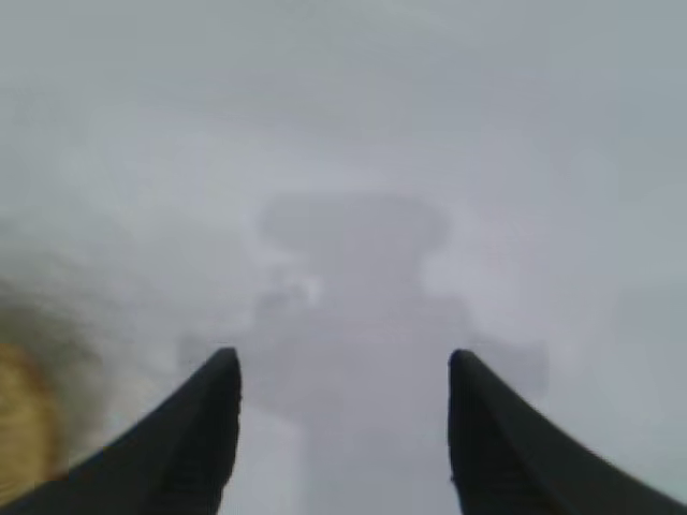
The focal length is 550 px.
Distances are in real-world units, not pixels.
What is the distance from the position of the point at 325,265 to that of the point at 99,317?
10.5cm

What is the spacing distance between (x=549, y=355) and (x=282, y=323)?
119mm

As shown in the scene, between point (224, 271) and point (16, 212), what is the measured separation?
0.100 m

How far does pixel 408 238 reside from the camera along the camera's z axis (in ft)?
0.821

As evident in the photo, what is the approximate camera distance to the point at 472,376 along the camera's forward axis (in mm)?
106

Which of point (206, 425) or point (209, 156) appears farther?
point (209, 156)

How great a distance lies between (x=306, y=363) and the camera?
246mm

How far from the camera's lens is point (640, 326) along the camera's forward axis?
244 mm

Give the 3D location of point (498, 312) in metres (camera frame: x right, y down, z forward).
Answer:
(0.068, 0.030, 0.246)

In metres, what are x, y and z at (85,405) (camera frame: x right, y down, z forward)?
(-0.117, 0.071, 0.248)

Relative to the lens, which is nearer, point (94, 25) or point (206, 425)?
point (206, 425)

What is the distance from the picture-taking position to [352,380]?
0.802 feet

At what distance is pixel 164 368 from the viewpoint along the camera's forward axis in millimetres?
248

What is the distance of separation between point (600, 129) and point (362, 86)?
11.0 cm

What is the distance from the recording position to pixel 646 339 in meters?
0.243

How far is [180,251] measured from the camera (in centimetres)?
25.2

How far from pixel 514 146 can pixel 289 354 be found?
0.458ft

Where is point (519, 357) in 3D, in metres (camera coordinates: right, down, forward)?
(0.076, 0.050, 0.244)

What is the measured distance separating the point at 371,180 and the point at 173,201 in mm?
92

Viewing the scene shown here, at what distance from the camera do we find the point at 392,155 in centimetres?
25.4
